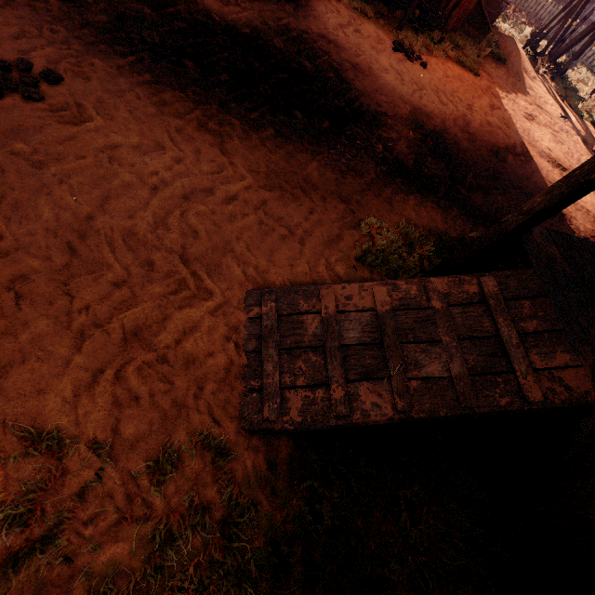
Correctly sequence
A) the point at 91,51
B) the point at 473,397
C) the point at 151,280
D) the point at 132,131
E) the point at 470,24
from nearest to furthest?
the point at 473,397, the point at 151,280, the point at 132,131, the point at 91,51, the point at 470,24

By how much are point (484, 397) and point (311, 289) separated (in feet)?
4.76

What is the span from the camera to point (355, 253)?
3.15m

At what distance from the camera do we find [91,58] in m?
3.02

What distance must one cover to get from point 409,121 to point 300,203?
334 cm

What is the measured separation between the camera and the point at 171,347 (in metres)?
2.07

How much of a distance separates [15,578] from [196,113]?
3.76 m

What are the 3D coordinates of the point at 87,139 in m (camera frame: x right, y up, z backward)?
(-1.80, 1.36, -2.56)

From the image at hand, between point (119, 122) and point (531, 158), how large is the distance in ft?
25.7

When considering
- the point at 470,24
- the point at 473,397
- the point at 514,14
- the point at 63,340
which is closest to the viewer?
the point at 63,340

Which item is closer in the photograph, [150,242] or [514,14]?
[150,242]

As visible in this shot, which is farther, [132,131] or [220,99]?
[220,99]

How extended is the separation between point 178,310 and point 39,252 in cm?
99

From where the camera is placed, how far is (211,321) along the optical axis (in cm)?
225

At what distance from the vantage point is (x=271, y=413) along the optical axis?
203 centimetres

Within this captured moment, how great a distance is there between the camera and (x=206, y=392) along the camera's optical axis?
2021mm

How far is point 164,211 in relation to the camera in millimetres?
2549

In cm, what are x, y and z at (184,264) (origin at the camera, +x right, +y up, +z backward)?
(-91, 27, -241)

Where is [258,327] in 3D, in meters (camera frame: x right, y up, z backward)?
(-0.30, -0.24, -2.33)

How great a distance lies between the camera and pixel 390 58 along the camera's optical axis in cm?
606

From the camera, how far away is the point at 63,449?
1.65 meters

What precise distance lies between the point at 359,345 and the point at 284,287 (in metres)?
0.76

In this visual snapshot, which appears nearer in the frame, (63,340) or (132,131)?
(63,340)
